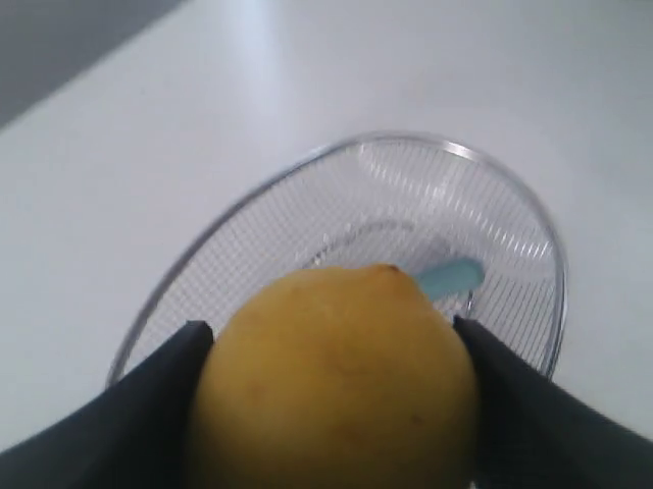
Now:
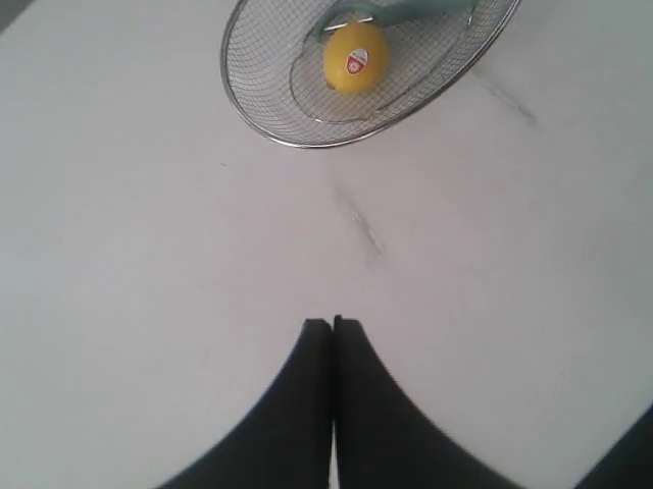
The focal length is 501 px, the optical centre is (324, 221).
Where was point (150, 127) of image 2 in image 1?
out of view
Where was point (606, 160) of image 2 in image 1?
out of view
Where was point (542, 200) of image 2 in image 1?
out of view
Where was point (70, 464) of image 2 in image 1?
out of view
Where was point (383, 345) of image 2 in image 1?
out of view
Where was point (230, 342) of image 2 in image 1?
out of view
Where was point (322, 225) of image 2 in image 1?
out of view
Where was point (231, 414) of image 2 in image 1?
out of view
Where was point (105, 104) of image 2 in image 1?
out of view
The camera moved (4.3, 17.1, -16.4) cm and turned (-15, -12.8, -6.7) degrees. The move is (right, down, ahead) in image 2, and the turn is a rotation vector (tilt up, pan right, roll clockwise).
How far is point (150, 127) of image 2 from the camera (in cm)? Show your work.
In image 1: out of view, so can't triangulate
Depth ≈ 53.8 cm
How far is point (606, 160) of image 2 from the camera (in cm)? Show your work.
In image 1: out of view, so can't triangulate
Depth ≈ 43.5 cm
